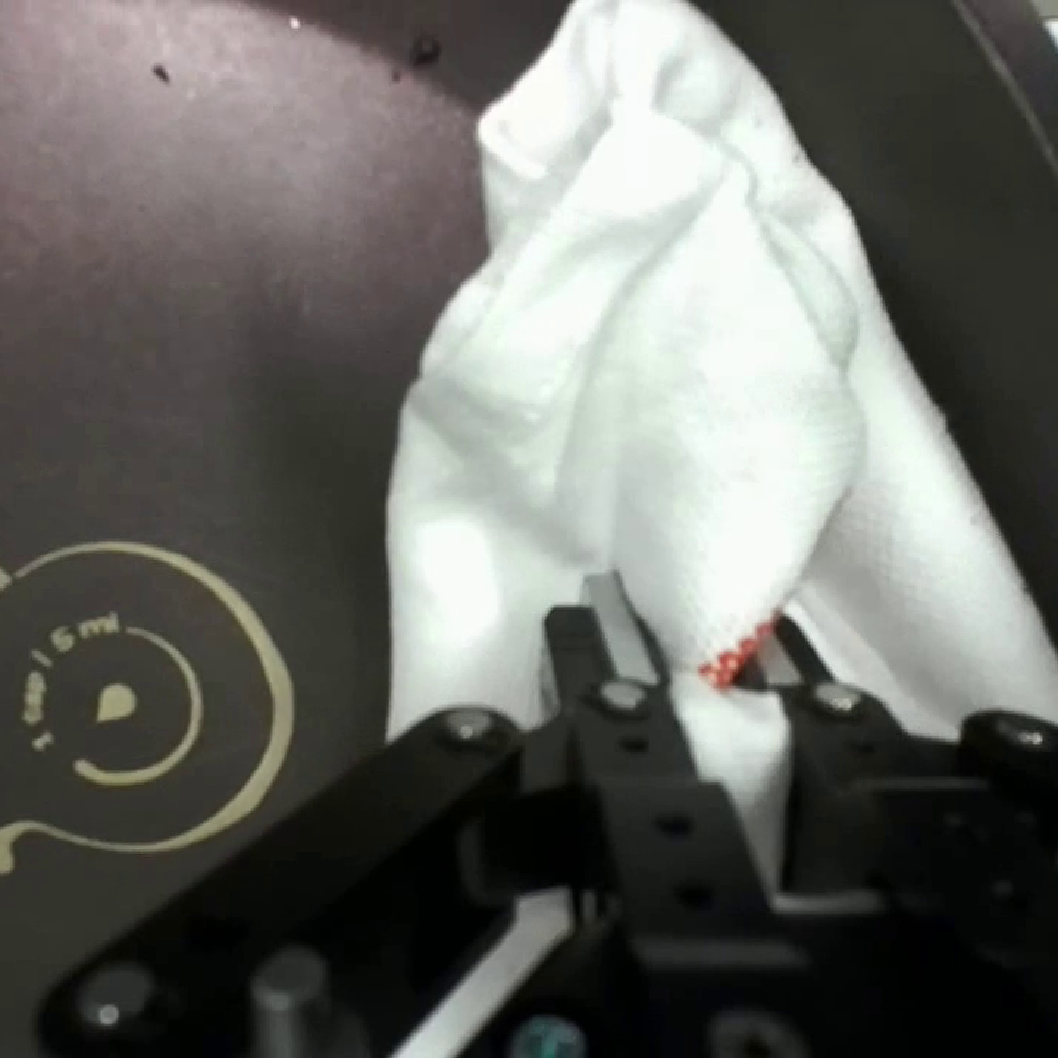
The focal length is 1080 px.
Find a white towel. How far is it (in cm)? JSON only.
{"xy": [673, 423], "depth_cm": 14.2}
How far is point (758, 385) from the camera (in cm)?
13.8
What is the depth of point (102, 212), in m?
0.172
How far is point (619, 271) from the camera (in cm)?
14.8
